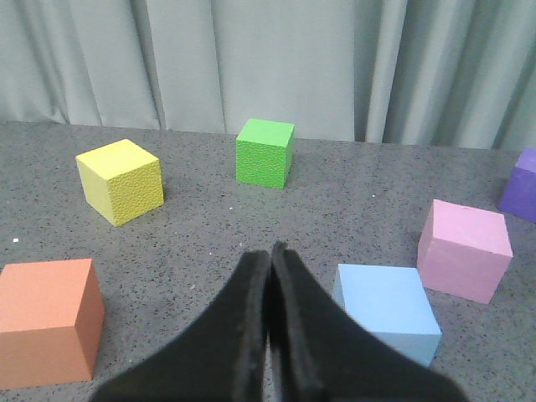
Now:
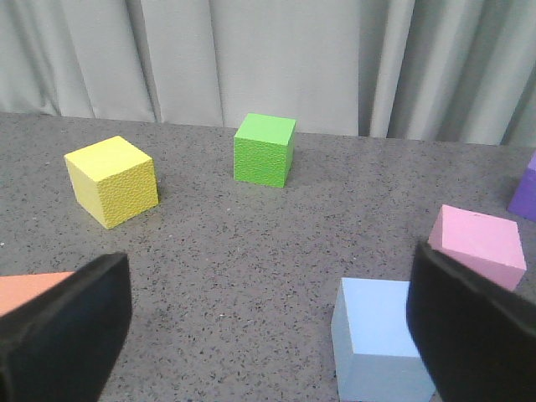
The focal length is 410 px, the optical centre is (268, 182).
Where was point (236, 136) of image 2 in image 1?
[238, 139]
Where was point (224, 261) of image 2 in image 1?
[227, 255]
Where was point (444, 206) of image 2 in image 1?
[435, 200]
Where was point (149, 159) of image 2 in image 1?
[156, 159]
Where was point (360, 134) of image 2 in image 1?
[356, 139]
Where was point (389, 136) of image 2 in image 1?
[384, 141]
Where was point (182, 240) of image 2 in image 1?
[186, 236]
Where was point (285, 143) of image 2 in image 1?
[284, 145]
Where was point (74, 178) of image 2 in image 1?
[84, 179]
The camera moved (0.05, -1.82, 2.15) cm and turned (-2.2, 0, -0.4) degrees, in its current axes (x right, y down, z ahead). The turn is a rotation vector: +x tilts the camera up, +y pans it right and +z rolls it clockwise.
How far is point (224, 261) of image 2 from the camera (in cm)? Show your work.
Match in image 1: (227, 255)
Lens distortion: small
Without the rotation = (227, 255) rotated by (2.2, 0, 0.4) degrees = (227, 239)
Shift in y = 239 - 261 = -22 px
Pixels from centre = 239 - 182 = 57 px
Depth = (focal length * move down - pixels from centre * move ahead) / shift = (410 * (-1.82) - 57 * 2.15) / (-22) = (-746.2 - 122.55) / (-22) = -868.75 / (-22) = 39.5 cm
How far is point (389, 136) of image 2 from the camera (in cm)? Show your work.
Match in image 1: (384, 141)
Lens distortion: small
Without the rotation = (384, 141) rotated by (2.2, 0, 0.4) degrees = (385, 126)
Shift in y = 126 - 136 = -10 px
Pixels from centre = 126 - 182 = -56 px
Depth = (focal length * move down - pixels from centre * move ahead) / shift = (410 * (-1.82) - (-56) * 2.15) / (-10) = (-746.2 - (-120.4)) / (-10) = -625.8 / (-10) = 62.6 cm
